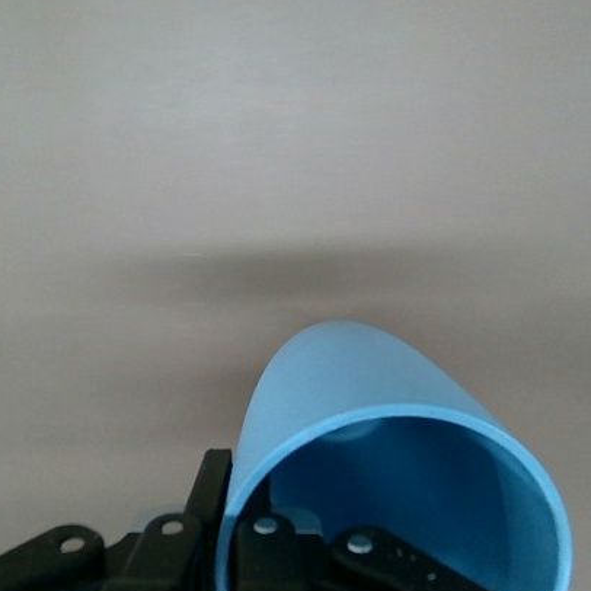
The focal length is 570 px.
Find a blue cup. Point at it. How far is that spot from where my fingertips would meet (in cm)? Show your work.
Where the fingertips would meet: pixel (234, 483), depth ~ 16.4 cm
Blue cup: pixel (363, 437), depth ~ 23.2 cm
Forward = object depth - fingertip depth = 23.2 - 16.4 = 6.8 cm
Right of the fingertips ~ 4.9 cm
Down from the fingertips ~ 0.7 cm
Total distance = sqrt(forward**2 + right**2 + down**2) = sqrt(6.8**2 + 4.9**2 + 0.7**2) = 8.4 cm
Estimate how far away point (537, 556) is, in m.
0.133
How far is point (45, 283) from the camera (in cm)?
33.5
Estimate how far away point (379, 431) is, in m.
0.229
